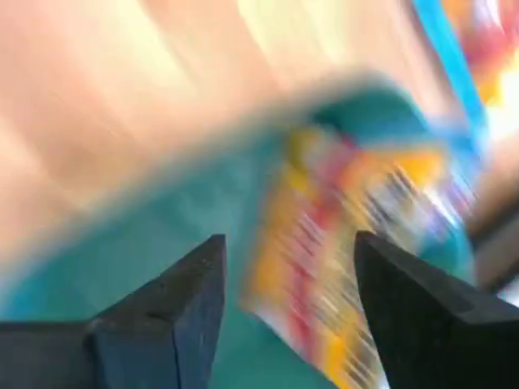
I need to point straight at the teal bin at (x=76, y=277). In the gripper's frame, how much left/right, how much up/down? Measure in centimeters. 11.3 to the left, 5.8 down
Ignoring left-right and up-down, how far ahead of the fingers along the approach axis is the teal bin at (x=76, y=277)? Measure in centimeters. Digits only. 7.5
